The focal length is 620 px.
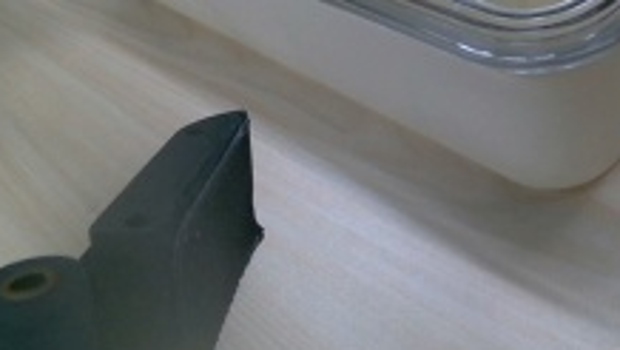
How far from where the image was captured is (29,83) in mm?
336

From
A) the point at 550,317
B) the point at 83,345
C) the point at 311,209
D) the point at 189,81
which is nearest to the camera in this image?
the point at 83,345

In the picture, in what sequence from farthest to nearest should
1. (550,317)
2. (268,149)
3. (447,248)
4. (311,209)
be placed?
(268,149) → (311,209) → (447,248) → (550,317)

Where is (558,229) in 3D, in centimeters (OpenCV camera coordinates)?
(7.8, 1.7, 18.7)

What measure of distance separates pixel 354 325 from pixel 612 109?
0.102 m

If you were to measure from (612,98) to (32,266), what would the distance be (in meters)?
0.138

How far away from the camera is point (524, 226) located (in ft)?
0.631

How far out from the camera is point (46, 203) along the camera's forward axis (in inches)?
11.11

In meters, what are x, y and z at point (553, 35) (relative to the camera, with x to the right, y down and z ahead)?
(0.056, -0.032, 0.135)

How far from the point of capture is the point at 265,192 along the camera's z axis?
23.9 centimetres

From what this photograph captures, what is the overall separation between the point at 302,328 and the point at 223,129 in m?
0.124

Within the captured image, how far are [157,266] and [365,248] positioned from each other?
0.471ft

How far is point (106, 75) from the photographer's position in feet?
1.034

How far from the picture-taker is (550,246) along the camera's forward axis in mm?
186

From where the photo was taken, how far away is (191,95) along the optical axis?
28.4cm

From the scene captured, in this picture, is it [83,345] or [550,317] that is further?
[550,317]

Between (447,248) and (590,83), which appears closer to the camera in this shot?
(590,83)

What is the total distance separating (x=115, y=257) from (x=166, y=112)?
0.219 metres

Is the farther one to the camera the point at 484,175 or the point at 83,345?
the point at 484,175

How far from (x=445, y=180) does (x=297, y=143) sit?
0.063 metres

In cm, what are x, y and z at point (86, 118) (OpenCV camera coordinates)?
(-10.3, -2.7, 30.3)

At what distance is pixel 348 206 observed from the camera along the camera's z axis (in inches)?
8.73

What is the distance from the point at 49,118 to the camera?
314 mm
